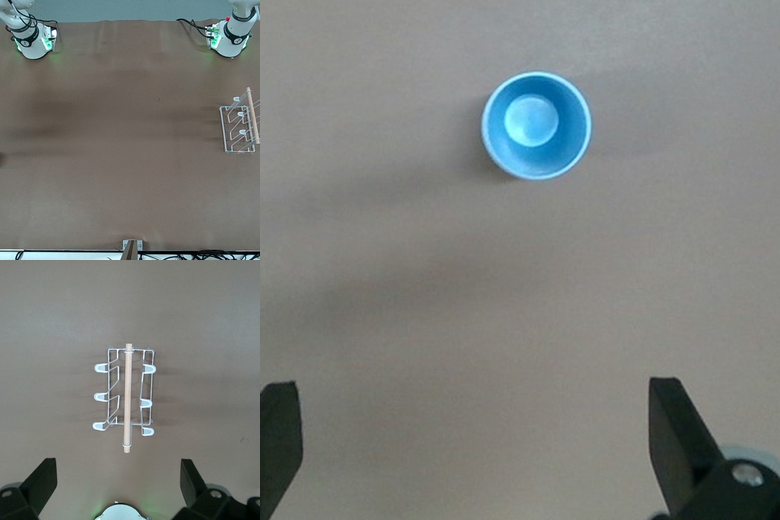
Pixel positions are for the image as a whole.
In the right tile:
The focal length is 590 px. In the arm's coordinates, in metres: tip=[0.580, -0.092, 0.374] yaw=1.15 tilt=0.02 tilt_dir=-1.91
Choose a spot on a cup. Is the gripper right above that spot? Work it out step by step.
Cup: at (538, 125)
Spot straight below the gripper: (504, 190)
Gap right in the picture ≈ 0.031 m
Gap up in the picture ≈ 0.060 m
Picture right, in the arm's axes = (cos(yaw), sin(yaw)) = (cos(1.15), sin(1.15)) = (0.408, 0.913)
Picture up, in the arm's axes = (-sin(yaw), cos(yaw)) = (-0.913, 0.408)
Move = gap right × picture right + gap up × picture up = 0.031 × (0.408, 0.913) + 0.060 × (-0.913, 0.408) = (-0.042, 0.053) m
New position = tip + move = (0.580, -0.092) + (-0.042, 0.053) = (0.538, -0.039) m
Distance to move = √((-0.042)² + 0.053²) = 0.068 m
Lined up (within 0.02 m)? 0.068 ≥ 0.02, so no
